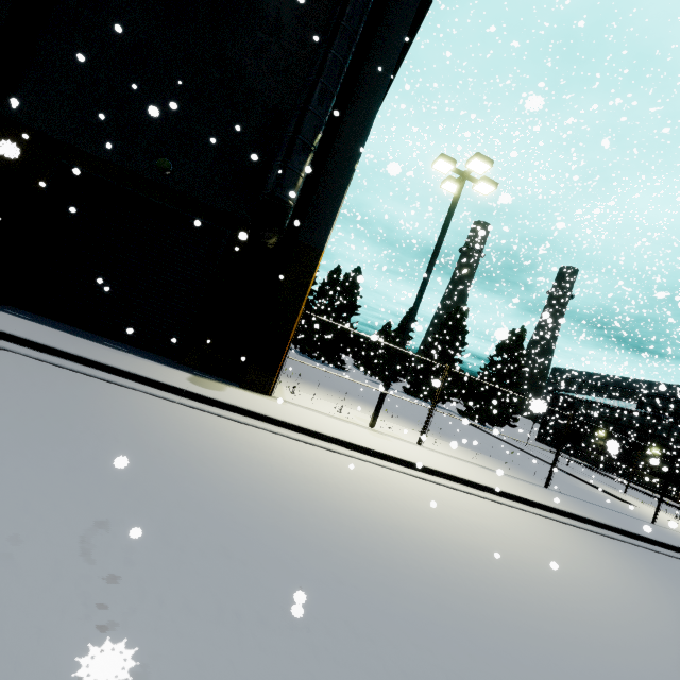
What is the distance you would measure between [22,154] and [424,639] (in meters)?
14.2

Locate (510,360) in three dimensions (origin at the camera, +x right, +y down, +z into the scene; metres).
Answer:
(20.66, 2.51, 41.19)

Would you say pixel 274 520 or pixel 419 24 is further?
pixel 419 24

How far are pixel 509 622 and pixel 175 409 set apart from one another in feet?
22.1

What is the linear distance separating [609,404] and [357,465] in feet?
156

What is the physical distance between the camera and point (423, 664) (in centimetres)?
310

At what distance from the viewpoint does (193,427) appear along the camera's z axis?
6668 mm

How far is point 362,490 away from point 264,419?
3118 mm

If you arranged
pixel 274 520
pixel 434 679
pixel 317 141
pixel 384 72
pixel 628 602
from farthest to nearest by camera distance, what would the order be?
pixel 384 72
pixel 317 141
pixel 628 602
pixel 274 520
pixel 434 679

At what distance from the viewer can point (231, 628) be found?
9.02ft

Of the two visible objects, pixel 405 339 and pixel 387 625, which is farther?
pixel 405 339

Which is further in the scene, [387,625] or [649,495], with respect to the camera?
[649,495]

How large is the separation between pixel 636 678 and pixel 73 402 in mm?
8825

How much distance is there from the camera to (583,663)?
13.0 feet

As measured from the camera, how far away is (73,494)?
360 centimetres

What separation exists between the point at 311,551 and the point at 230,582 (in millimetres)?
1209

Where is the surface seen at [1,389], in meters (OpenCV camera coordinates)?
(-5.28, 0.77, 5.31)

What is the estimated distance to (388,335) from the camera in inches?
2253

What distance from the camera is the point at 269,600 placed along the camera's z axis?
10.4 ft

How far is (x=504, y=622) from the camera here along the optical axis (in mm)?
4195

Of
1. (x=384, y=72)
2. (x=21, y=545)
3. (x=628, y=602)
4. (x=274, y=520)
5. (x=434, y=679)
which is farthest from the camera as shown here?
(x=384, y=72)

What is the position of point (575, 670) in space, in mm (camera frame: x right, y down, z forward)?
(2630, 3698, 3799)

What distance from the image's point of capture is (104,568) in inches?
112
